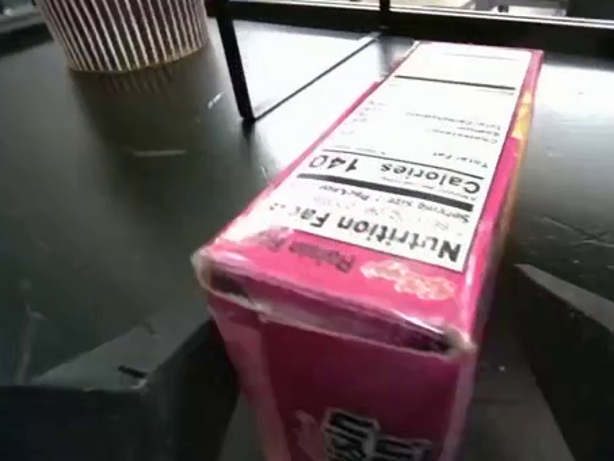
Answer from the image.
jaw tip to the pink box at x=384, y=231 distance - 4.0 centimeters
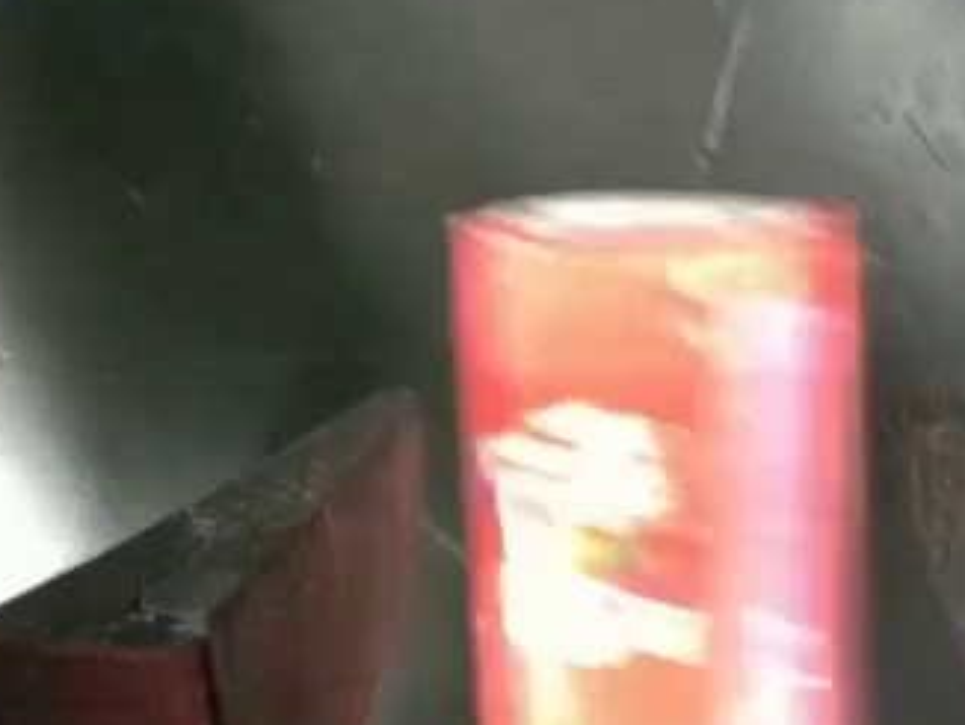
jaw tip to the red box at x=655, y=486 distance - 0.8 centimeters
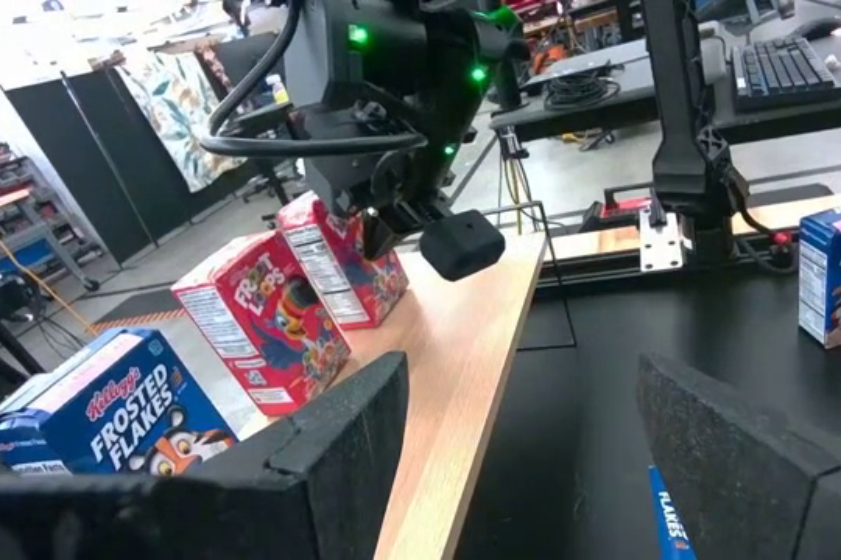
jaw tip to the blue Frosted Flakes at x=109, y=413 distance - 23.1 centimeters
